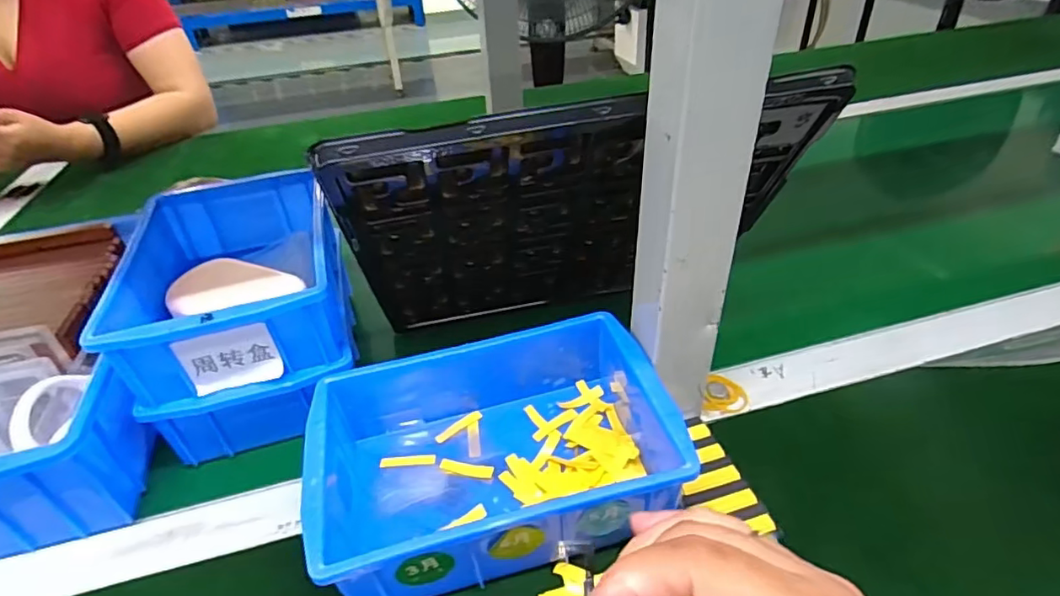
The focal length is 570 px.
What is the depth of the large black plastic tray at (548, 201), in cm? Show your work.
Edge pixels: (314, 177), (854, 94)
Real size ≈ 38.1 cm
Size in the image = √((854 - 314)² + (177 - 94)²) = 546 px
Depth = focal length × real size / size in the image = 570 × 38.1 / 546 = 39.8 cm
